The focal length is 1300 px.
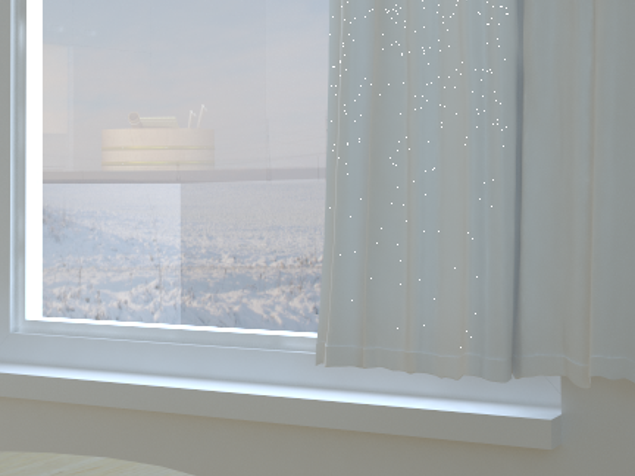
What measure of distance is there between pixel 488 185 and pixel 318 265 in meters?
0.52

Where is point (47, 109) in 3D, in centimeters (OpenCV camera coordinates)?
(-59, -28, 288)

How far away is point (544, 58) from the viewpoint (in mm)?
2099

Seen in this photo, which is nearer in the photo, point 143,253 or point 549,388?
point 549,388

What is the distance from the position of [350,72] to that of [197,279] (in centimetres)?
63

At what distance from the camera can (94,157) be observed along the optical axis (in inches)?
111

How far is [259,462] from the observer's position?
2.53 meters

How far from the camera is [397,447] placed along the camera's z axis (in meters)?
2.37

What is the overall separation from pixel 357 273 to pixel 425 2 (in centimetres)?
49

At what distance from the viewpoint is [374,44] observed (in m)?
2.29

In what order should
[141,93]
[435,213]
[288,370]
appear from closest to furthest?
[435,213] < [288,370] < [141,93]

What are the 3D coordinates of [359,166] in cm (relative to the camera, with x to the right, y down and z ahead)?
(7, -13, 229)

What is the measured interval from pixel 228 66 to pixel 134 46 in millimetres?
244

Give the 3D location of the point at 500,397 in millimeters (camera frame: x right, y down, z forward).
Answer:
(325, 281, 2332)

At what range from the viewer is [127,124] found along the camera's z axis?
2.77m

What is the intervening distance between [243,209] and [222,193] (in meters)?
0.06

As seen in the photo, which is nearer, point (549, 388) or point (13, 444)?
point (549, 388)

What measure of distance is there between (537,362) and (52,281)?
3.97 feet

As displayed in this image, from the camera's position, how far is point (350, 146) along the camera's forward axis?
7.50 ft

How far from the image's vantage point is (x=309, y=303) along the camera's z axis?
256 cm

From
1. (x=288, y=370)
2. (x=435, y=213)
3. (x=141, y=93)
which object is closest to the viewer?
(x=435, y=213)

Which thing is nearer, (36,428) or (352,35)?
(352,35)

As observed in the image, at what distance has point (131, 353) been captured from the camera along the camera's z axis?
9.01 feet
